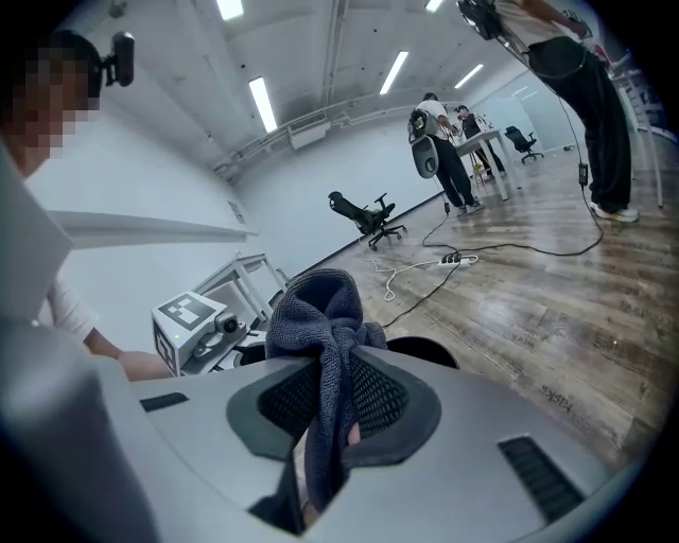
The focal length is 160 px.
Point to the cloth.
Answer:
[317,313]

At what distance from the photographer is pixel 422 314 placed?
692 mm

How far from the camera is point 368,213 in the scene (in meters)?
2.208

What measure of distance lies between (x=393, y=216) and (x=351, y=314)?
414.4 centimetres

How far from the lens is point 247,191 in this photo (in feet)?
10.814

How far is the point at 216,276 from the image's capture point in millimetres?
1163

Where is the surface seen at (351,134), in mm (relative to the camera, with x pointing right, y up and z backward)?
(351, 3283, -3191)

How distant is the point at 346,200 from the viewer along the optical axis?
2.129 metres

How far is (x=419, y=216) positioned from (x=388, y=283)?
2.214 m

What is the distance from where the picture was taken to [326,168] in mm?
3349

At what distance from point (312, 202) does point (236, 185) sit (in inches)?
75.99

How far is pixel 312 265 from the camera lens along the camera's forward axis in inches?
150.29

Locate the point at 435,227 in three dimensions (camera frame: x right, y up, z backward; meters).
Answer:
(1.170, 0.508, -1.709)

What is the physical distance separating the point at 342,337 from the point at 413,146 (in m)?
2.164

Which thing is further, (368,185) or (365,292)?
(368,185)

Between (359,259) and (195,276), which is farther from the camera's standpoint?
(359,259)

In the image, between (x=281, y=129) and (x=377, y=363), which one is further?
(x=281, y=129)

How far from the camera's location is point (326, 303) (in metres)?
0.108
